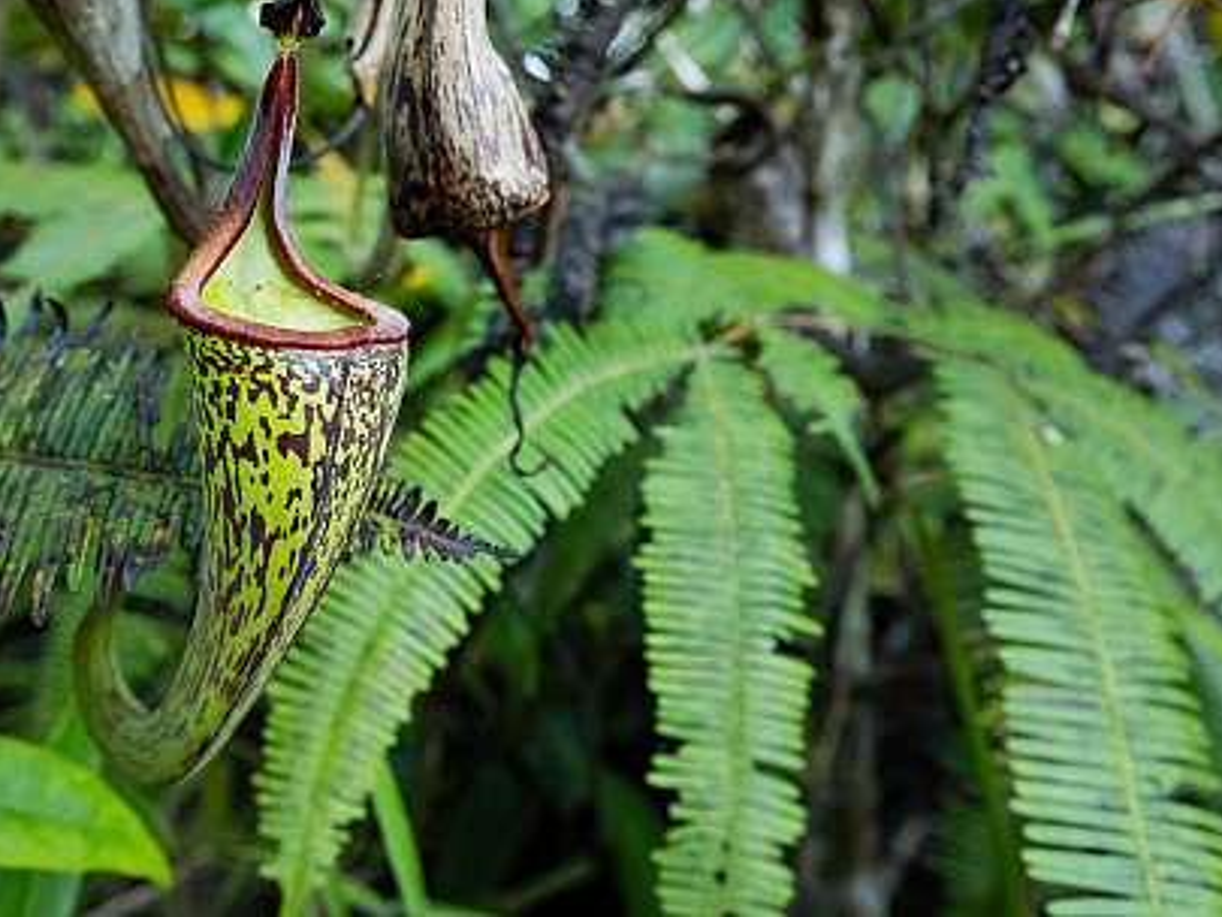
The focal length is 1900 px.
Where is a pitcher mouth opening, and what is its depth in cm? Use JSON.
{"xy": [270, 257], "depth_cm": 42.0}
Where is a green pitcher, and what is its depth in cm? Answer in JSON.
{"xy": [257, 460], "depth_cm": 39.0}
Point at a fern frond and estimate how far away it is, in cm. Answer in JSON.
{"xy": [439, 604], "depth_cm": 49.7}
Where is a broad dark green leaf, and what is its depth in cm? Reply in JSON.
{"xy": [4, 806], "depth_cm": 46.9}
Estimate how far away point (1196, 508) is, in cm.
58.8
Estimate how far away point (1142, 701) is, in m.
0.51
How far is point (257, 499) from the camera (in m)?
0.39
